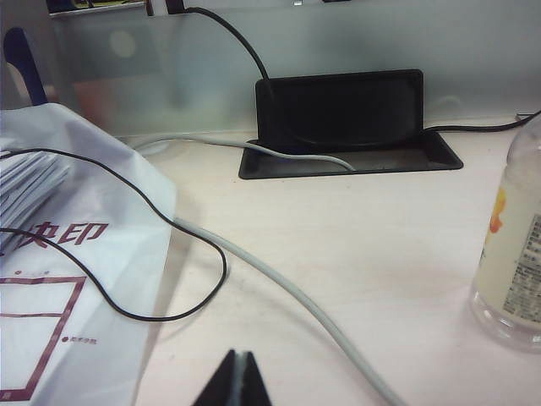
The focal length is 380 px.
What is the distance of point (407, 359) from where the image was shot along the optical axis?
0.246 metres

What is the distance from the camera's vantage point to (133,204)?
1.180ft

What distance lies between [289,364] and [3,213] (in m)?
0.262

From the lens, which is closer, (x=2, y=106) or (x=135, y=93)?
(x=2, y=106)

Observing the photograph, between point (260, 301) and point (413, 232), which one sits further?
point (413, 232)

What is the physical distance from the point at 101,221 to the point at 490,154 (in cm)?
44.4

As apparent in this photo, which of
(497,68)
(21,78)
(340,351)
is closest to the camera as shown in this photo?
(340,351)

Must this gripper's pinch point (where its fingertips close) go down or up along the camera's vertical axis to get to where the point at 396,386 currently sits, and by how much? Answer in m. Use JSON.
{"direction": "down", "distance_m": 0.071}

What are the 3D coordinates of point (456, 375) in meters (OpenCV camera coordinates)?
(0.108, 0.104, 0.235)

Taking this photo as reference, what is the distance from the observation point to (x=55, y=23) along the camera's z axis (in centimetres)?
51.3

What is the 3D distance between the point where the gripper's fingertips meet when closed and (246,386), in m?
0.012

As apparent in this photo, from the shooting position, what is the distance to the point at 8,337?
9.78 inches

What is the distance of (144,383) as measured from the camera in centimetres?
24.5

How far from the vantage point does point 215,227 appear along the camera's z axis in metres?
0.383

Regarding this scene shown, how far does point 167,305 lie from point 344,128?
34.4cm

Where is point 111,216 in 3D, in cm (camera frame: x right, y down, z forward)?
(-15.4, 1.1, 35.7)

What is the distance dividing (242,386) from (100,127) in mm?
598

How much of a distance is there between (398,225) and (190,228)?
20.1cm

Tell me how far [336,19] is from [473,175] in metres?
0.259

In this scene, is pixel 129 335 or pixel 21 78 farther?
pixel 21 78

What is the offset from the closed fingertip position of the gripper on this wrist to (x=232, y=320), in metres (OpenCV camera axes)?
(-0.024, 0.048, 0.187)

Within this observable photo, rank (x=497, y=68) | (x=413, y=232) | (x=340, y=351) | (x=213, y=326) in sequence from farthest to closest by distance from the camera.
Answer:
1. (x=497, y=68)
2. (x=413, y=232)
3. (x=213, y=326)
4. (x=340, y=351)

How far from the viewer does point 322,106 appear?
52.8 centimetres

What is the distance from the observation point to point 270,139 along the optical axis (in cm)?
54.0

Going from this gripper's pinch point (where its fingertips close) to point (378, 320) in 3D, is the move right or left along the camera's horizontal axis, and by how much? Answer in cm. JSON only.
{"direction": "right", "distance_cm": 8.0}

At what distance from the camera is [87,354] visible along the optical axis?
0.246 meters

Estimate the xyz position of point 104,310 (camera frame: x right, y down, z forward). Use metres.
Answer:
(-0.122, 0.075, 0.273)
